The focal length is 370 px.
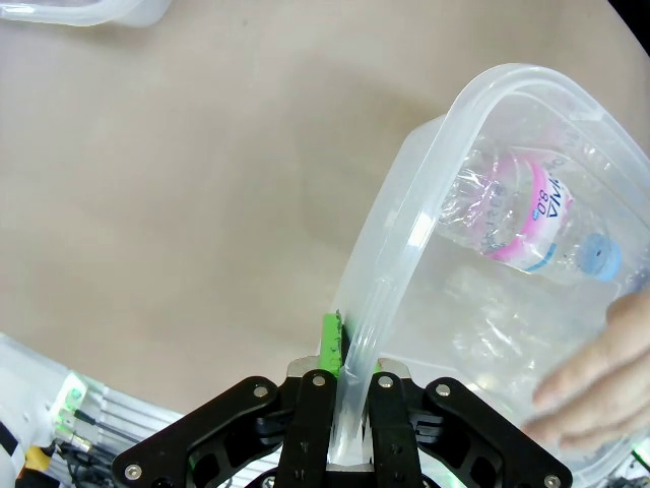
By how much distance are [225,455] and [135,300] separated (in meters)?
0.23

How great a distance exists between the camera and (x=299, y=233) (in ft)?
0.93

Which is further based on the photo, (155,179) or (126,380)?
(126,380)

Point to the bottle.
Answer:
(528,208)

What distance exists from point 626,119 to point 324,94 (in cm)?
35.5

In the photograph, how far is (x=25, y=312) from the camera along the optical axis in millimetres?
261

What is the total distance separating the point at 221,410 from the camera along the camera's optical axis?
92mm

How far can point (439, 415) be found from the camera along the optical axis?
0.10 m

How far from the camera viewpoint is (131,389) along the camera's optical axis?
303 mm

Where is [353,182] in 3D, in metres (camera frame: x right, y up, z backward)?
(0.022, 0.051, -0.278)

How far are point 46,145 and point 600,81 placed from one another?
528 millimetres

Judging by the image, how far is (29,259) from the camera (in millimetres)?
248

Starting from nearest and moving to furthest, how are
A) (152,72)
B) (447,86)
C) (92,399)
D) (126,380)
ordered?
(152,72)
(447,86)
(126,380)
(92,399)

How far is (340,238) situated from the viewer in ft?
0.95

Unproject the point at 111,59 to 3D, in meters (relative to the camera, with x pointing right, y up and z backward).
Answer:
(-0.159, 0.141, -0.216)

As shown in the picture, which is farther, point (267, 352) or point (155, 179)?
point (267, 352)

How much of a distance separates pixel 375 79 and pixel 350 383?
0.22 metres

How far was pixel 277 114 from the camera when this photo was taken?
25.3cm
